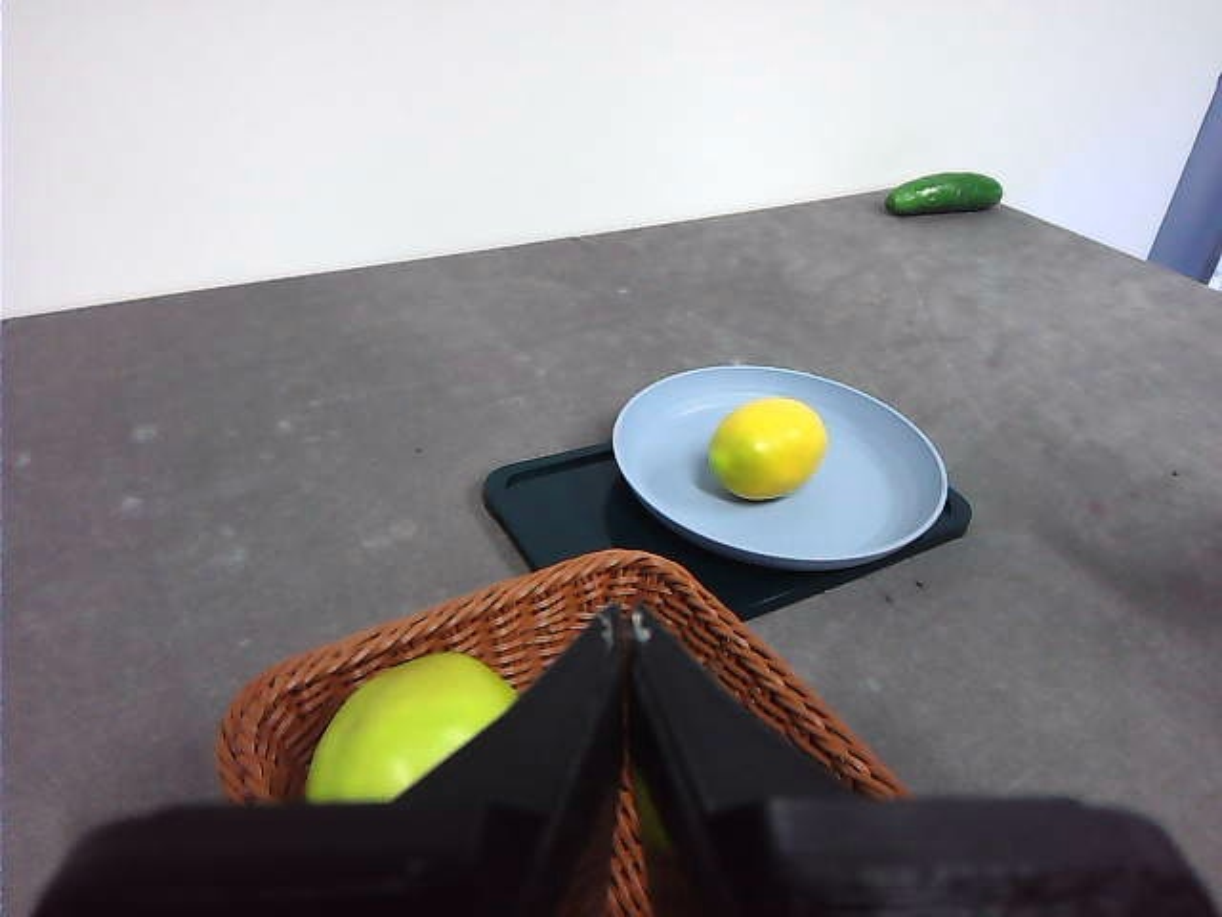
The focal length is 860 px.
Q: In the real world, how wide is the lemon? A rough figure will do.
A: It's about 72 mm across.
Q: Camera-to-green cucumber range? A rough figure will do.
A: It's roughly 1000 mm from the lens.
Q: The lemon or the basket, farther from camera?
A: It's the lemon.
